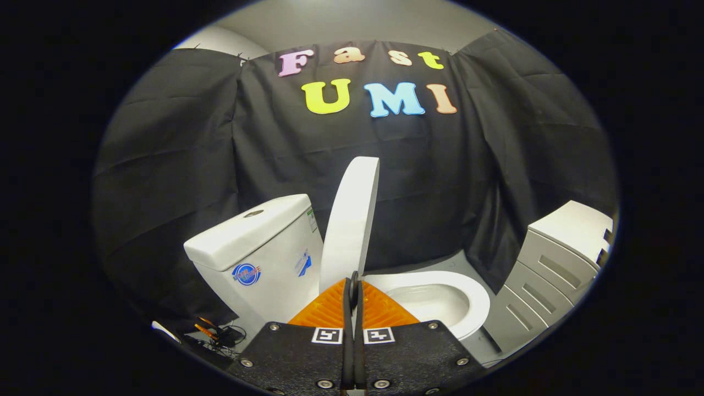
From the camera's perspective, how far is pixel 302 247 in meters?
0.384

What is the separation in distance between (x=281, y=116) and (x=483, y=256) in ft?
5.671

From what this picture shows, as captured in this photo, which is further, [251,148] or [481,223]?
[481,223]

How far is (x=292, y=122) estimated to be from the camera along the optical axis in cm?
88.9

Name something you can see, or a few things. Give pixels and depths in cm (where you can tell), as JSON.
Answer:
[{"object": "white ceramic cistern", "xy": [258, 247], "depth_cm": 24.5}, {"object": "white plastic toilet lid", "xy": [352, 220]}]

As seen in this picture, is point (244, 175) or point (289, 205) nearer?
point (289, 205)

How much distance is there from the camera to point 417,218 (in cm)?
109.3

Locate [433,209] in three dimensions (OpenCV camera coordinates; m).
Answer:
(0.485, 0.033, 1.098)

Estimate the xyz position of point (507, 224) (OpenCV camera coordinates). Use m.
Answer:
(0.983, 0.142, 0.882)

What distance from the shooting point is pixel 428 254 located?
1.173 metres

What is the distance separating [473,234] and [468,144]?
762 millimetres

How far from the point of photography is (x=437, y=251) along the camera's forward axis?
1.182 metres

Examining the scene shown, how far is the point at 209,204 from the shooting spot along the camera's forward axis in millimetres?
691

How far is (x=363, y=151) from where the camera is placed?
3.193 ft

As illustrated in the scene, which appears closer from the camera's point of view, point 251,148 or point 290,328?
point 290,328

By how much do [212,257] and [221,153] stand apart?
94.6 centimetres

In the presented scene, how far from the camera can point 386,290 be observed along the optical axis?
43.4 centimetres

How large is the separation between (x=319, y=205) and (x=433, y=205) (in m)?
0.707
